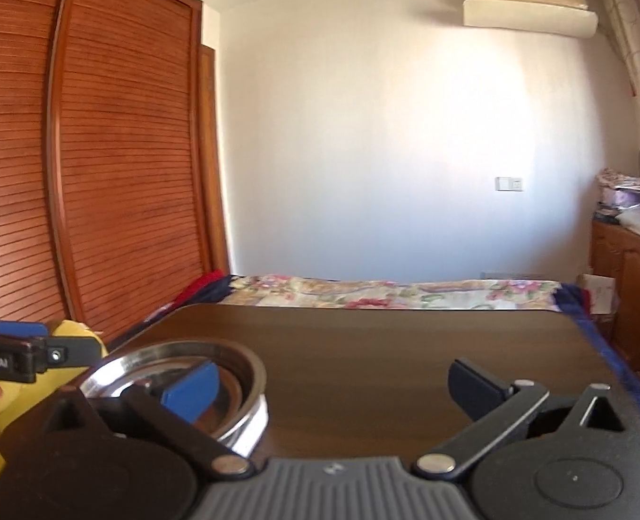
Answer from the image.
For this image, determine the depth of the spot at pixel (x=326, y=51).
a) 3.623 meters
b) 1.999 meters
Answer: b) 1.999 meters
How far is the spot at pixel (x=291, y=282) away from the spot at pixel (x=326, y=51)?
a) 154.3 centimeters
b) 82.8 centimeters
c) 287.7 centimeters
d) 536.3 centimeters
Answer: a) 154.3 centimeters
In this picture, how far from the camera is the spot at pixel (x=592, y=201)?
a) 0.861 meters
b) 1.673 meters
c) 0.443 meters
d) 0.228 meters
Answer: b) 1.673 meters
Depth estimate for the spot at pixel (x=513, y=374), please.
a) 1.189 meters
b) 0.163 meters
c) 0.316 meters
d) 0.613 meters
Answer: c) 0.316 meters
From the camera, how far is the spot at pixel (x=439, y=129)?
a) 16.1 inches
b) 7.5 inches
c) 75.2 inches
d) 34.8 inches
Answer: c) 75.2 inches
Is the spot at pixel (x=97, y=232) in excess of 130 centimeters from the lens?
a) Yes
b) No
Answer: b) No
